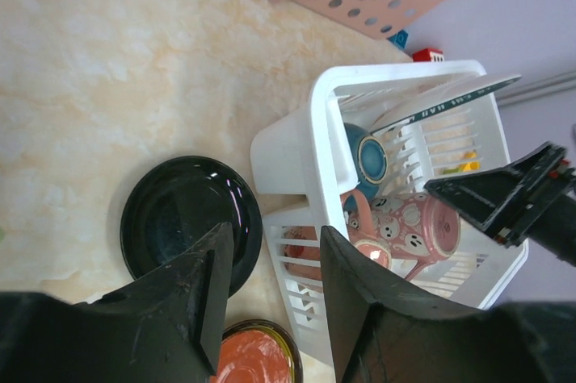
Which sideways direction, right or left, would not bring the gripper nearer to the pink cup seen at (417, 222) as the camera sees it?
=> left
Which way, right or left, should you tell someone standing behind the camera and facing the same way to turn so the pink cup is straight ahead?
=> right
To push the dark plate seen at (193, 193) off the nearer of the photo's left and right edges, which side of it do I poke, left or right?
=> right
